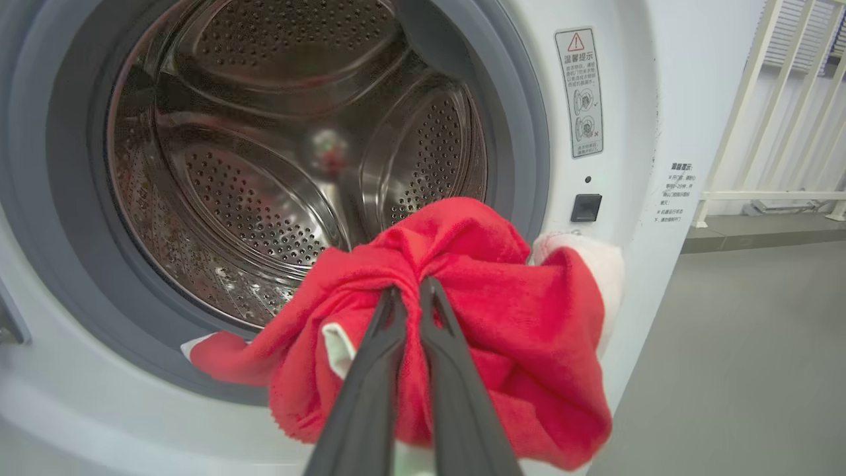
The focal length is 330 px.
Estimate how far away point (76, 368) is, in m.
0.204
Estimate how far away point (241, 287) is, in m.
0.508
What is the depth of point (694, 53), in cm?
19.4
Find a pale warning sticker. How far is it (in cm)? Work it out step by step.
Position in the image: (577, 48)
Opposite edges: (573, 30), (591, 154)
Apparent size = √((591 − 573)² + (154 − 30)²) = 125 px
Real size ≈ 7.9 cm
Distance = focal length × real size / apparent size = 330 × 7.9 / 125 = 20.9 cm
